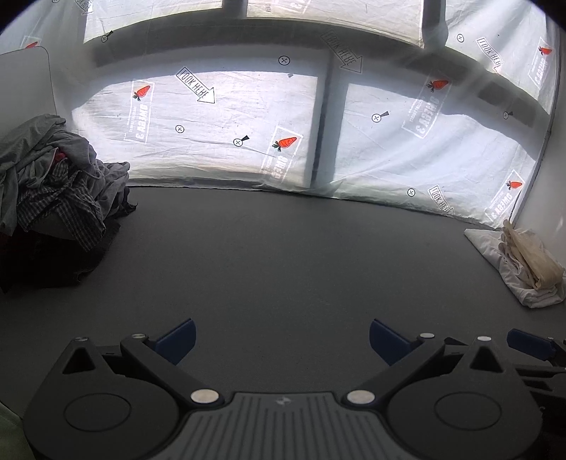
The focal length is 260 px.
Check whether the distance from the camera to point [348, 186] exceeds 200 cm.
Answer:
no
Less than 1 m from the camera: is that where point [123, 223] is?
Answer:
yes
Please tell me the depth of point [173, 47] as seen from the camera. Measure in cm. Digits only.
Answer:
51.5
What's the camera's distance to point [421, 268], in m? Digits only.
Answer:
0.567
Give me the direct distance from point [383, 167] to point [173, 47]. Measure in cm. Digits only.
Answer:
71.8
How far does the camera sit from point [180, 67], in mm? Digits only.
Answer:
560
